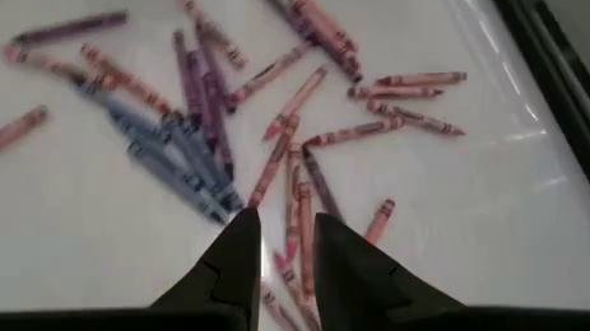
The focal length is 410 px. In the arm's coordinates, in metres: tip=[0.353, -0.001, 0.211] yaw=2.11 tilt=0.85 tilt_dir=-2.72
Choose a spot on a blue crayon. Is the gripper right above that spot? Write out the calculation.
Blue crayon: pixel (195, 199)
Spot straight below the gripper: (229, 317)
Gap right in the picture ≈ -0.027 m
Gap up in the picture ≈ 0.080 m
Picture right, in the arm's axes = (cos(yaw), sin(yaw)) = (cos(2.11), sin(2.11)) = (-0.513, 0.858)
Picture up, in the arm's axes = (-sin(yaw), cos(yaw)) = (-0.858, -0.513)
Move = gap right * picture right + gap up * picture up = -0.027 * (-0.513, 0.858) + 0.080 * (-0.858, -0.513) = (-0.055, -0.064) m
Goal = tip + move = (0.353, -0.001) + (-0.055, -0.064) = (0.298, -0.065) m
Distance to move = sqrt((-0.055)^2 + (-0.064)^2) = 0.084 m
Lined up (within 0.02 m)? 0.084 >= 0.02, so no
